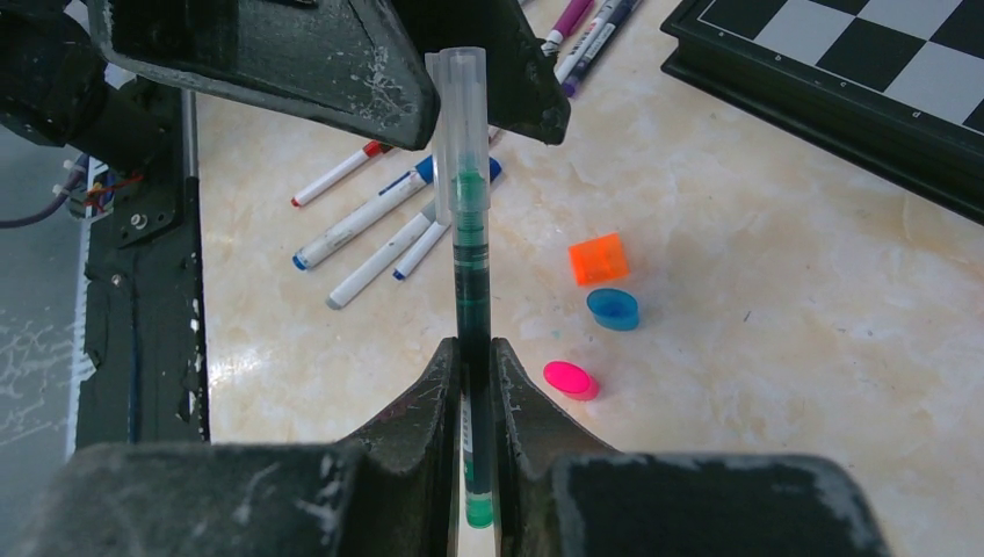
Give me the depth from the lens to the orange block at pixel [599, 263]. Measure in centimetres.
29.2

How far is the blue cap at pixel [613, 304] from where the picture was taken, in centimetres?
26.6

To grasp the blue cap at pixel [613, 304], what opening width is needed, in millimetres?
25

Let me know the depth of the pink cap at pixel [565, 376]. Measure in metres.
0.261

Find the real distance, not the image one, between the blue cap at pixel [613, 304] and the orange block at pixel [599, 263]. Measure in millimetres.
34

